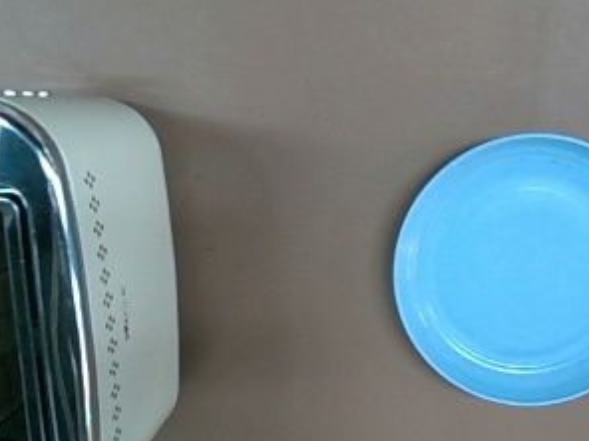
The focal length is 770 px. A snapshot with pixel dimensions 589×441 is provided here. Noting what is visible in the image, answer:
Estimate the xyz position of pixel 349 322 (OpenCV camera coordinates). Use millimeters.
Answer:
(42, 76, 573)

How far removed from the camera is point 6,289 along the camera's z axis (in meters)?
0.450

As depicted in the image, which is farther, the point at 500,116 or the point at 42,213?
the point at 500,116

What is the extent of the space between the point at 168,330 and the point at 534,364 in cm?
26.4

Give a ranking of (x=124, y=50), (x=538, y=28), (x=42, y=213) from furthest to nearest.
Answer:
(x=124, y=50) > (x=538, y=28) > (x=42, y=213)

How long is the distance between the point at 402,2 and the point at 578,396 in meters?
0.308

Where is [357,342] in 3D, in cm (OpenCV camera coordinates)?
(4.8, 9.2, 57.4)

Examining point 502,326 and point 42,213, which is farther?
point 502,326

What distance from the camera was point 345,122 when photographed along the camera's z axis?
0.551 metres

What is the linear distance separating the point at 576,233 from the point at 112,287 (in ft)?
1.037

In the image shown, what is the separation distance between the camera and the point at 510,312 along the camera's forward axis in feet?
1.804

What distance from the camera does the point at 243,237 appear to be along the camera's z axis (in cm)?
57.3

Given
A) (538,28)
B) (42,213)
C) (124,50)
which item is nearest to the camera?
(42,213)

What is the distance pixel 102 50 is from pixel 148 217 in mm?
136

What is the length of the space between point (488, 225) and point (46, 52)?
13.16 inches

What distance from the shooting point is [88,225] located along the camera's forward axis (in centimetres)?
41.7

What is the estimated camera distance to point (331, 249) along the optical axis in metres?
0.566

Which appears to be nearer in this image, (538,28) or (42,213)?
(42,213)

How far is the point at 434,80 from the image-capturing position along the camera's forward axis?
21.22 inches

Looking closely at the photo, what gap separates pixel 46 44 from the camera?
0.569 meters

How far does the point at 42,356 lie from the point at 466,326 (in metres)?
0.291

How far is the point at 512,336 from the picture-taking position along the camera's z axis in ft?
1.810

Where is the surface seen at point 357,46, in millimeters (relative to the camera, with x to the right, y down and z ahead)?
(45, -122, 542)
